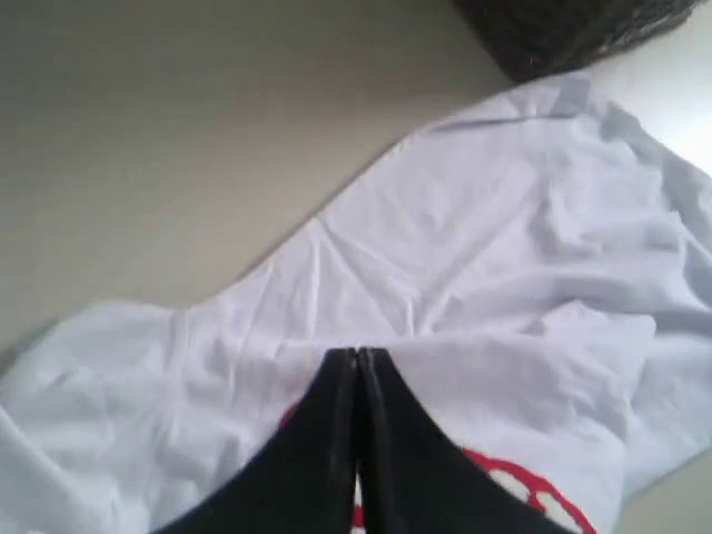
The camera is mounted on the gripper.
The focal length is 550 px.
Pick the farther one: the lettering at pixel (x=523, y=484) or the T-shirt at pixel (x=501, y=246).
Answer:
The T-shirt
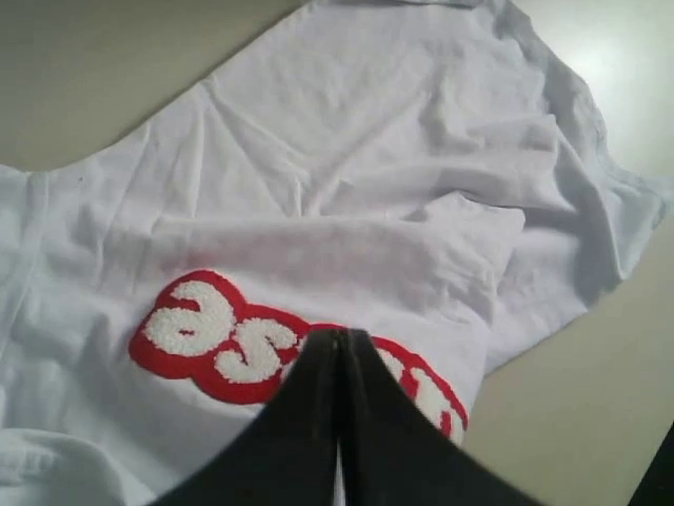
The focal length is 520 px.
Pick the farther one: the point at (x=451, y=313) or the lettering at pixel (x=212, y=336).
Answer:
The point at (x=451, y=313)
